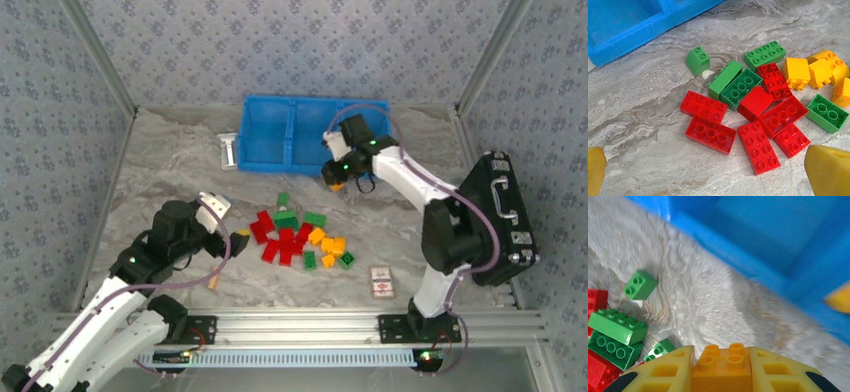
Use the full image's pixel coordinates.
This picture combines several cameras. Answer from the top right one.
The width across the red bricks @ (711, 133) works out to 33 mm.
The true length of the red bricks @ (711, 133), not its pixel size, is 64 mm.
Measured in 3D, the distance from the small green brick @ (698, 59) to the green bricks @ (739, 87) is 79 mm.
